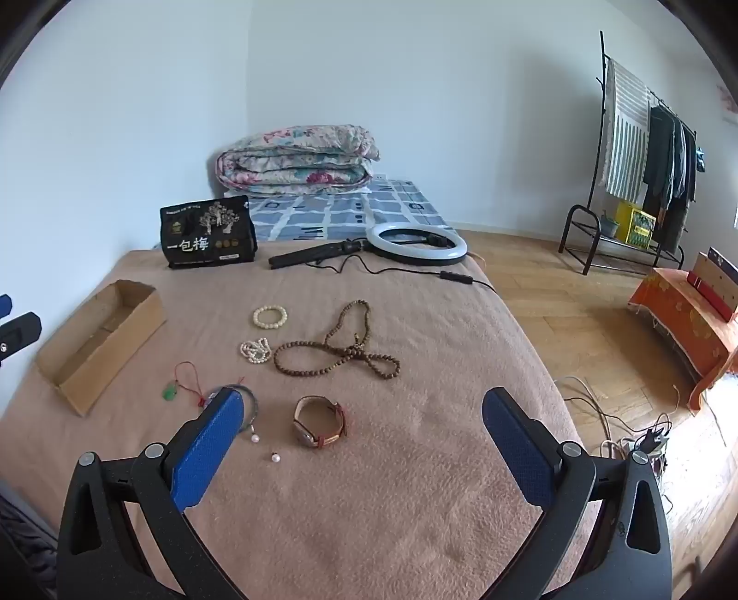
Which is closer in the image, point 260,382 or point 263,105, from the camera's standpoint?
point 260,382

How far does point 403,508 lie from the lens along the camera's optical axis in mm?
211

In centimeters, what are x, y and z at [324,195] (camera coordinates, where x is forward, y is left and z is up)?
(118.1, 16.8, 49.0)

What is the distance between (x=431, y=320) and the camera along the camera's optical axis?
1.456 ft

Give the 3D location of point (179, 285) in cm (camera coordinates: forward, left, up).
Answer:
(52.2, 39.8, 4.6)

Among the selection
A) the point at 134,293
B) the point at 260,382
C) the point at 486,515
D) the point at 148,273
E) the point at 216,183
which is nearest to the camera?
the point at 486,515

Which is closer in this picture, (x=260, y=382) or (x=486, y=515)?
(x=486, y=515)

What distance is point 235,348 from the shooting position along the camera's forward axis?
38.0 centimetres

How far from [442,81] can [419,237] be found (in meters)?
1.282

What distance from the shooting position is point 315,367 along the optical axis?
0.357m

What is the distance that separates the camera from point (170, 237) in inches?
21.46

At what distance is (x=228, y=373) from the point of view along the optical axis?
34.1 centimetres

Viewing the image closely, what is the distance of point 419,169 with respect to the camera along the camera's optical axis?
5.188 feet

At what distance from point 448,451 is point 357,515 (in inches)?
4.52

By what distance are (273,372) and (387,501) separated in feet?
0.700

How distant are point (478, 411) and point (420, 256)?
369 mm

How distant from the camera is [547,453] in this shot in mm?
62
